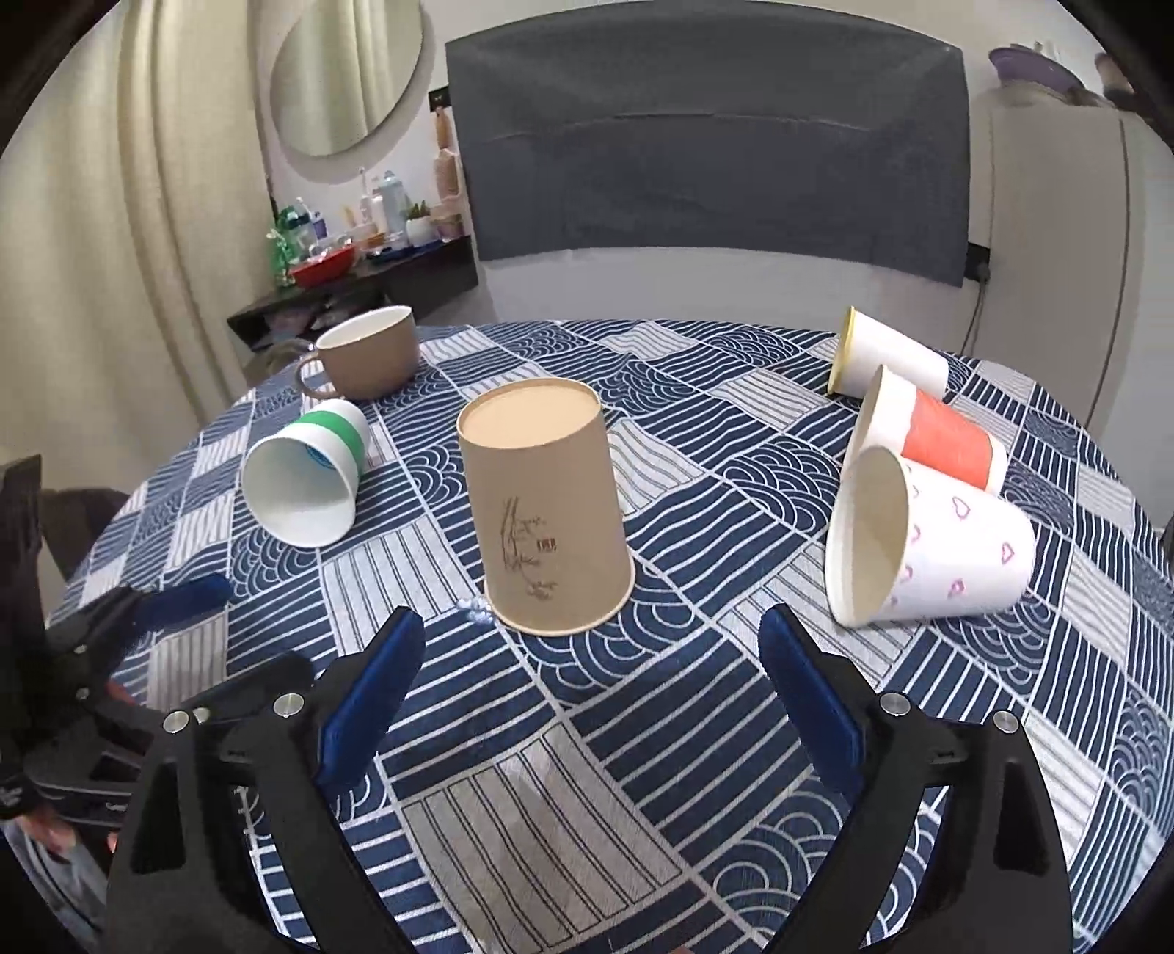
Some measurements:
Q: Which fits the blank to make this true, closer to or farther from: 'the brown mug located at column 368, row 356 is ___ the camera than the tan paper cup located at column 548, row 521'?
A: farther from
Q: From which side of the photo should a sideways-moving cover start so that the tan paper cup stays visible longer than the brown mug, left or right?
A: left
Q: Of the two ends of the x-interval covering the brown mug and the tan paper cup, which, left or right, is set by the tan paper cup?
A: right
Q: Would a camera move just long enough to touch the tan paper cup be too short to touch the brown mug?
A: yes
Q: Suppose the gripper picks items starting from the bottom of the frame and working up. Which of the tan paper cup or the brown mug does it pick first?
A: the tan paper cup
